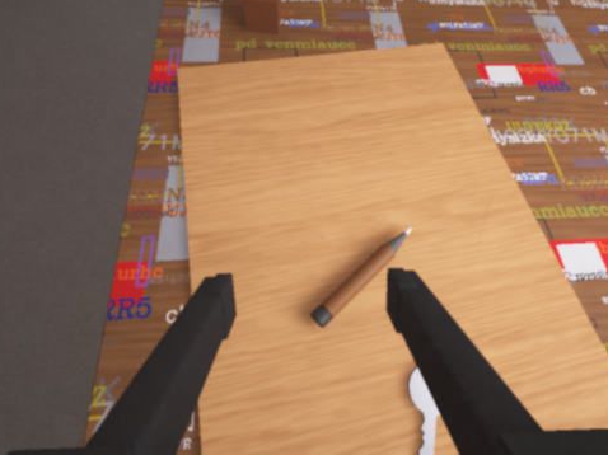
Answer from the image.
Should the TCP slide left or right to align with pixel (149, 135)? left
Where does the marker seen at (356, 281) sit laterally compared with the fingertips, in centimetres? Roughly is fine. right: 3 cm
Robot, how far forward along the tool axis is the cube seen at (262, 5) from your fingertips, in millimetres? 195 mm
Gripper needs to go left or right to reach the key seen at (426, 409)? right
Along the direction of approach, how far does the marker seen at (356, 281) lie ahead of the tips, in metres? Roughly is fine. 0.06 m
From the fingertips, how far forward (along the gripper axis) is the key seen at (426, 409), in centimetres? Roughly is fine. 3 cm
